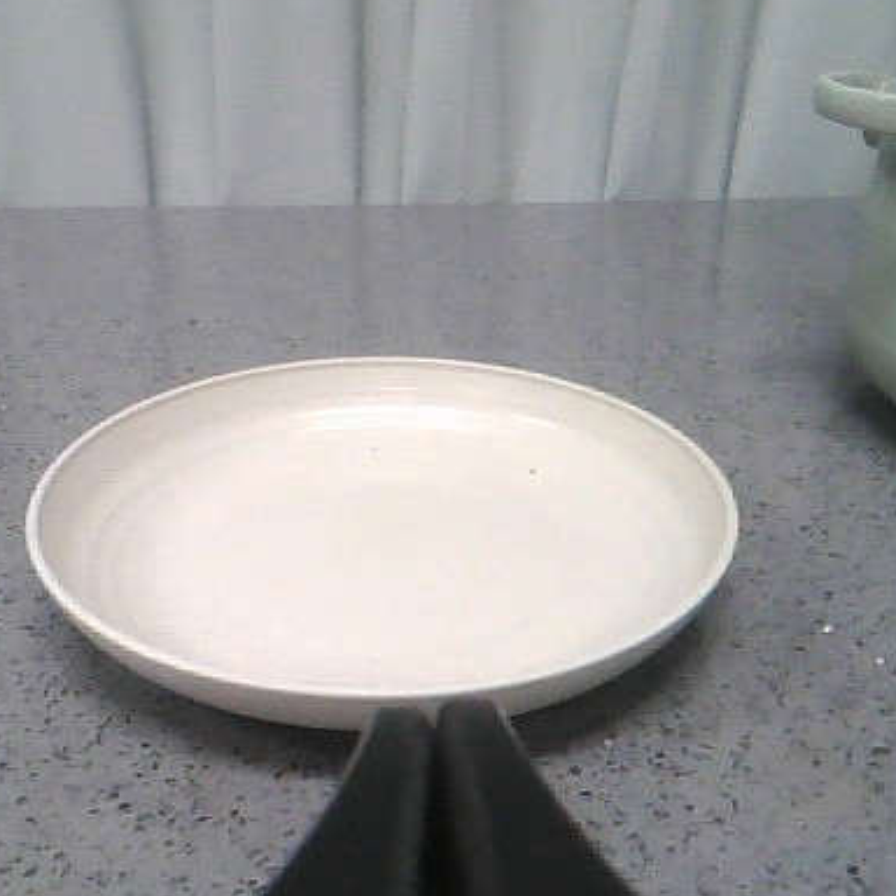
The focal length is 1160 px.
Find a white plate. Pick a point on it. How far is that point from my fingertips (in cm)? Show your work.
Where the fingertips would meet: at (430, 784), depth ≈ 12.0 cm
White plate: at (306, 542), depth ≈ 34.2 cm
Forward = object depth - fingertip depth = 34.2 - 12.0 = 22.2 cm
Right of the fingertips ≈ -3.6 cm
Down from the fingertips ≈ -1.6 cm
Distance = √(forward² + right² + down²) = √(22.2² + (-3.6)² + (-1.6)²) = 22.5 cm
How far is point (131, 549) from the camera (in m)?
0.331
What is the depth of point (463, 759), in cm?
10.2
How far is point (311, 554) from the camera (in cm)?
33.7
